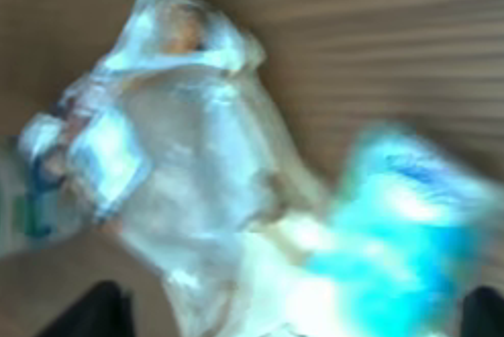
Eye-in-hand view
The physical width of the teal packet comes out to 5.2 cm.
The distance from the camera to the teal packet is 22.5 cm.
